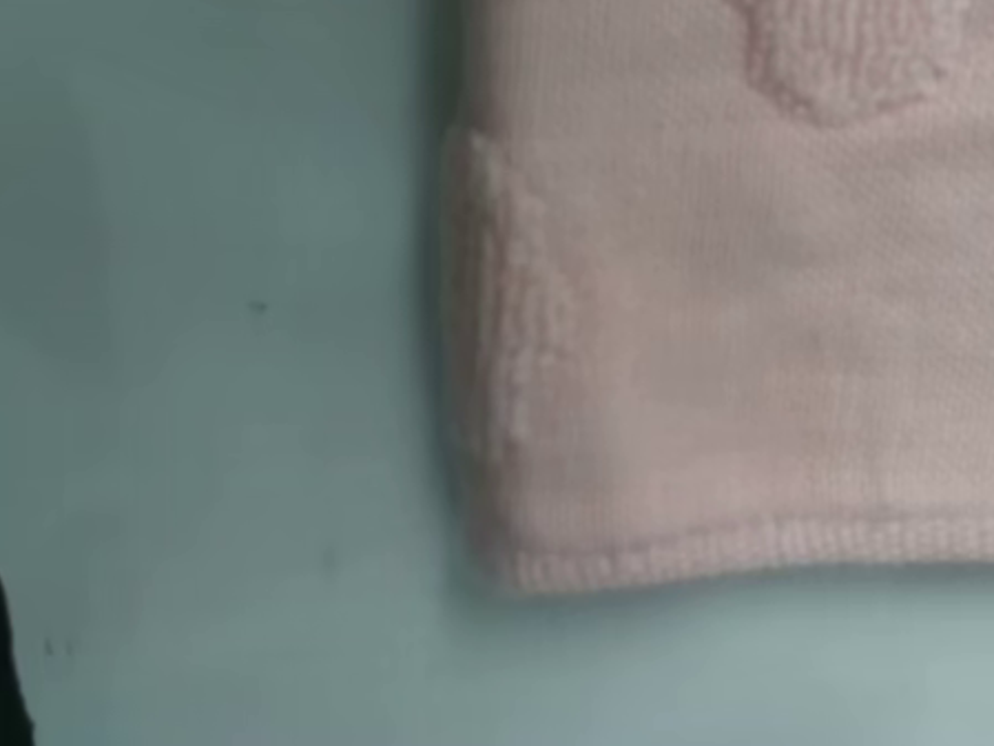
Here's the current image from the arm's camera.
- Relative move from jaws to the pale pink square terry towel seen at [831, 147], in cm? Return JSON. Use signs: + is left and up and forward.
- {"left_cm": -3.4, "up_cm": 2.6, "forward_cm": 4.0}
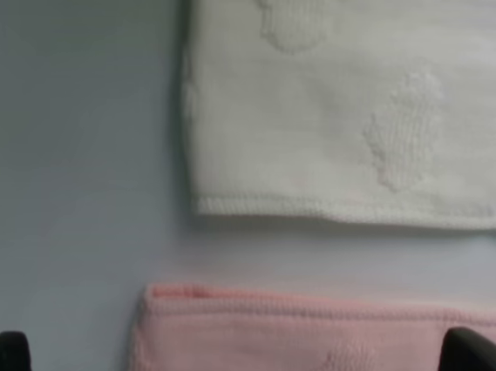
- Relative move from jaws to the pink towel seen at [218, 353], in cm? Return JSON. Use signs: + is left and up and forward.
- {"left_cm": 0.1, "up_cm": -5.2, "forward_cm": 6.3}
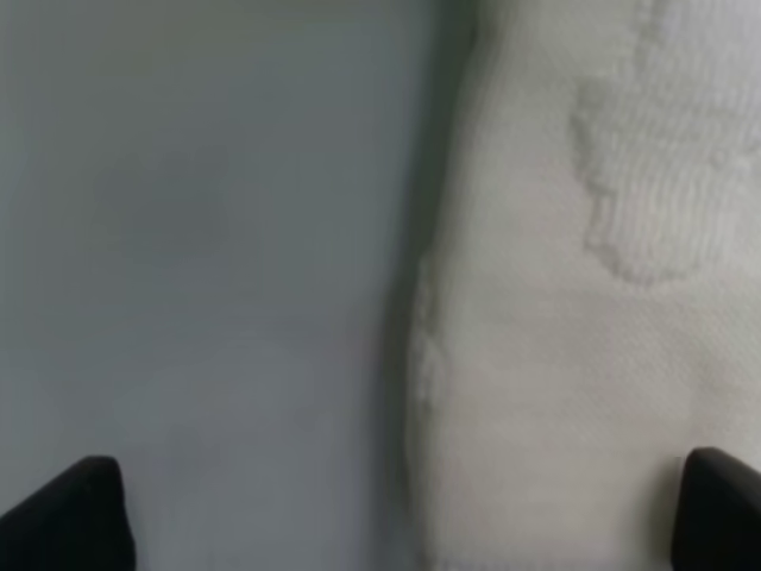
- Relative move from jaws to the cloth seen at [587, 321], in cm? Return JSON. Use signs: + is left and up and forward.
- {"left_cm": -3.1, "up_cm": 2.4, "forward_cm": 0.5}
